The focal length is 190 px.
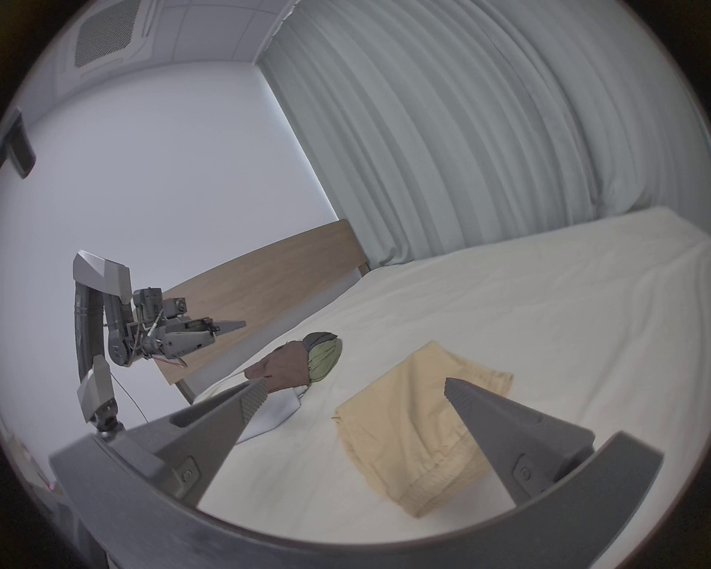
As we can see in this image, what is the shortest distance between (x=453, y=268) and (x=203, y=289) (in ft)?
3.95

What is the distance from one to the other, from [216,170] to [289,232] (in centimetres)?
62.8

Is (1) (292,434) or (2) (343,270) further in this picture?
(2) (343,270)

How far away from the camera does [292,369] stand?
532 millimetres

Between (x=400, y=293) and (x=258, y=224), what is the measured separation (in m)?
0.93

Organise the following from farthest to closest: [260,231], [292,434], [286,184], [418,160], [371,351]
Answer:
1. [286,184]
2. [260,231]
3. [418,160]
4. [371,351]
5. [292,434]

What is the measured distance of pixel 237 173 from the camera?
3.350ft

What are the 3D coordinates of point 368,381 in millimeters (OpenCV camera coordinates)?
(31, 221, 415)

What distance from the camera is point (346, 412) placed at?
300 mm

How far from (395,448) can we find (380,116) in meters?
1.43

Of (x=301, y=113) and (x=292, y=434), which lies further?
(x=301, y=113)

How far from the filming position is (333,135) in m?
1.14

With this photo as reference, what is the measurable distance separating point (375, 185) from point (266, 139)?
3.035 ft

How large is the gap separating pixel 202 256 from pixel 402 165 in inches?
49.32

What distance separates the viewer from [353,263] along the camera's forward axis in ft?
4.73

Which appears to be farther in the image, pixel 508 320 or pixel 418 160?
pixel 418 160

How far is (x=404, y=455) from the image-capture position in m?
0.19

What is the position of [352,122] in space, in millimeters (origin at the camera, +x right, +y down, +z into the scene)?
(-16, -1067, 1025)

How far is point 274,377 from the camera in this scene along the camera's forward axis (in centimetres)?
50.8

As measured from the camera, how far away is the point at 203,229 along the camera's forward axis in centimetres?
86.6

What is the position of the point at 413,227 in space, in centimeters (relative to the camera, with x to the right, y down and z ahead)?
(38.2, -37.7, 119.4)

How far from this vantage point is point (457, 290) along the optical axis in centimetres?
62.2

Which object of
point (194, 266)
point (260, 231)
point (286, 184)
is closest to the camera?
point (194, 266)
